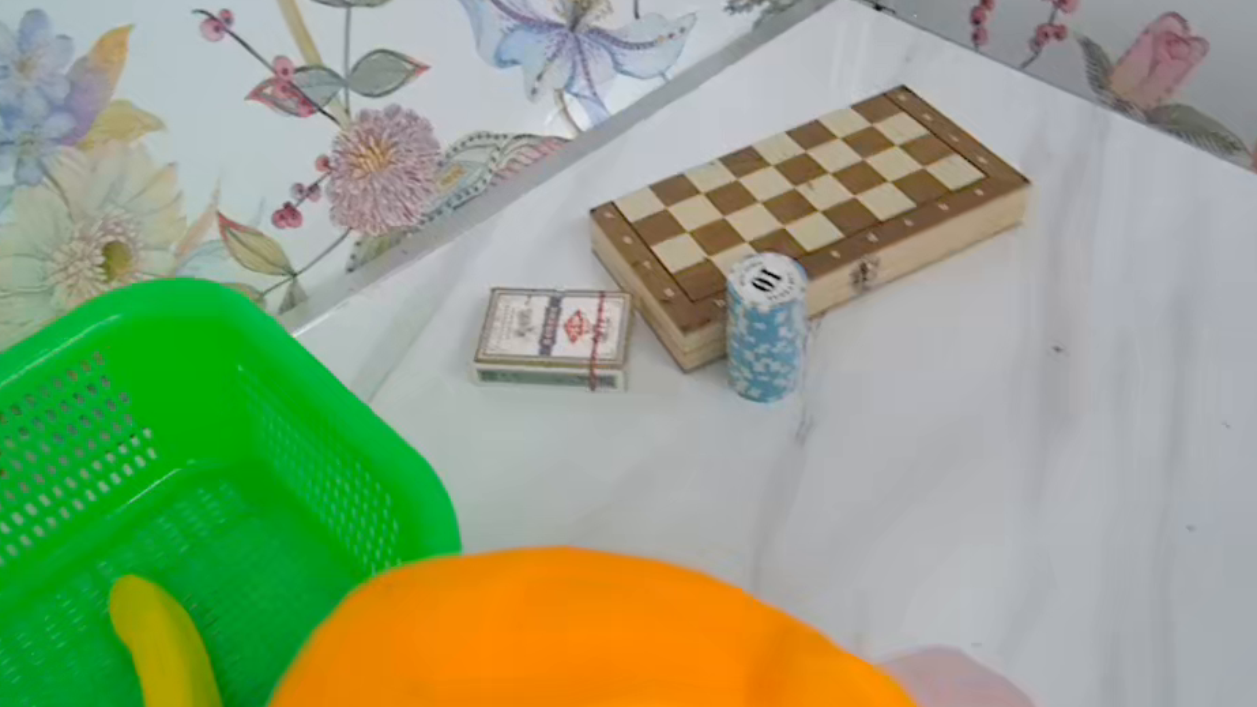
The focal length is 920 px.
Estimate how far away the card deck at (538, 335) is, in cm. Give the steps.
Actual span ~ 8.6 cm
Edge pixels: (482, 332), (628, 342)
Apparent span = sqrt((628 - 482)**2 + (342 - 332)**2) = 146 px
Depth = focal length * actual span / apparent span = 920 * 8.6 / 146 = 54.2 cm
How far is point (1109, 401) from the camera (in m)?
0.488
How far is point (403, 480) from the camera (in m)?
0.379
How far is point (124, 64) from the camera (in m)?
0.486
